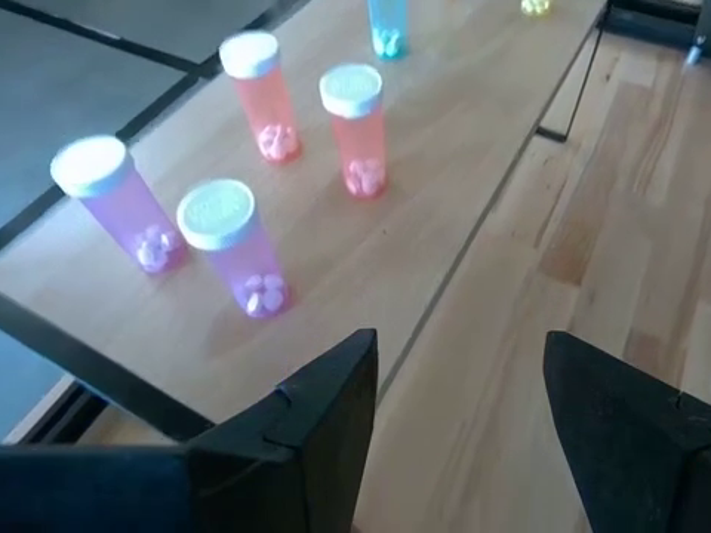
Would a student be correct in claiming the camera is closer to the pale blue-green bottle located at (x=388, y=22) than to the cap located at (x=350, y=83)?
No.
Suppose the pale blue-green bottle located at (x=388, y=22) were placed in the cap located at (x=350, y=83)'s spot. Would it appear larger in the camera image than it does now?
Yes.
